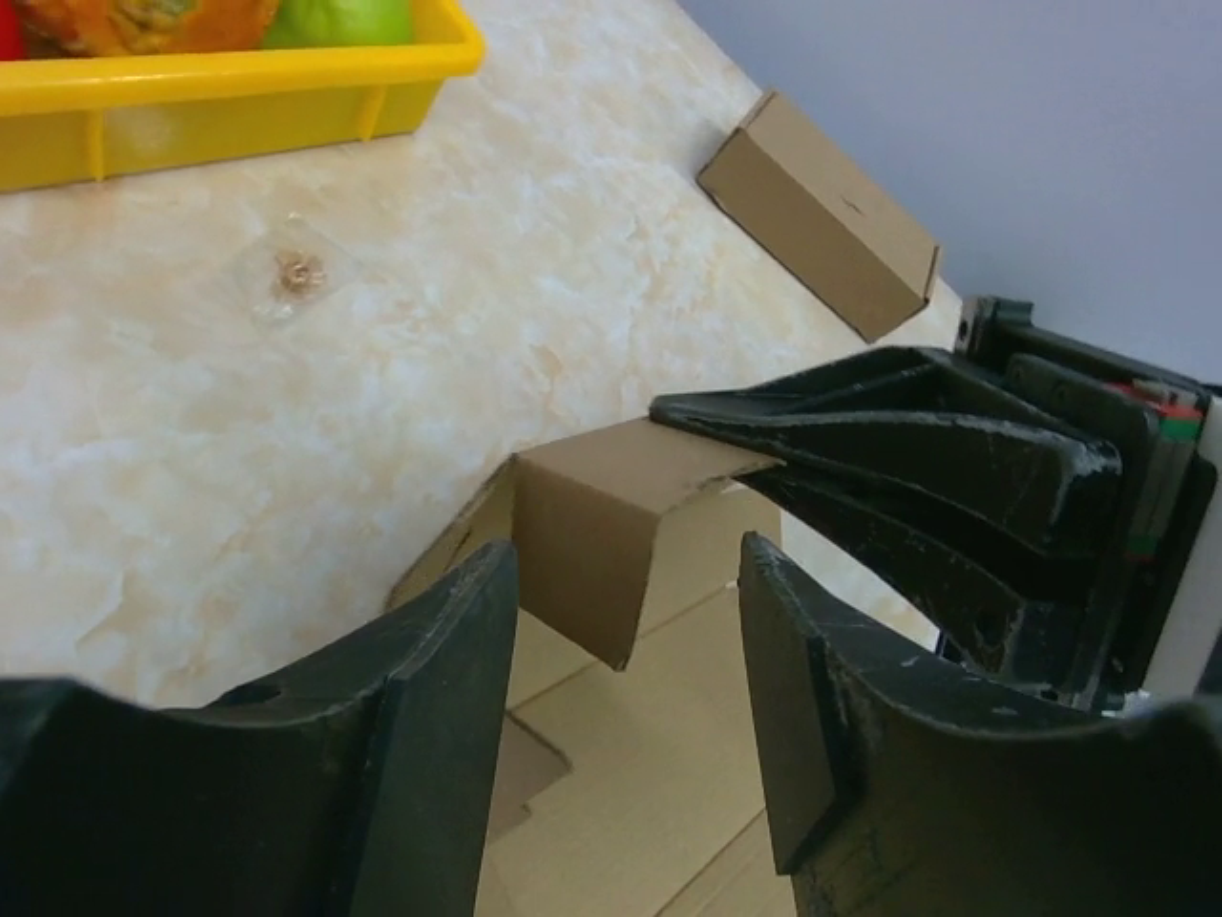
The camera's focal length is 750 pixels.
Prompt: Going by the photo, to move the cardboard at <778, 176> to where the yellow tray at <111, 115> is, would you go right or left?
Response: Left

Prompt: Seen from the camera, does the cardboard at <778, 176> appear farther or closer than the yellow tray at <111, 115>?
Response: Farther

